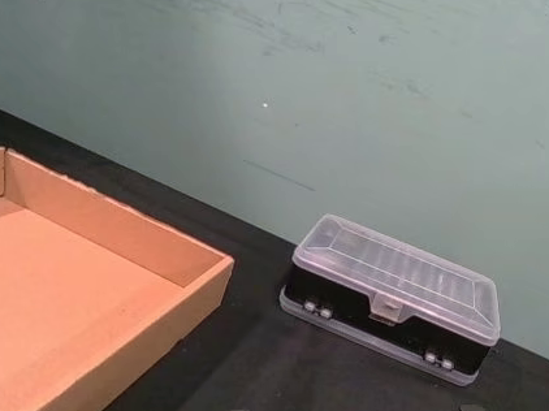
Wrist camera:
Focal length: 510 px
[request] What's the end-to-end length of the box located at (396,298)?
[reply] 6.0 in.
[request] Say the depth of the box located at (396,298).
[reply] 13.9 in.
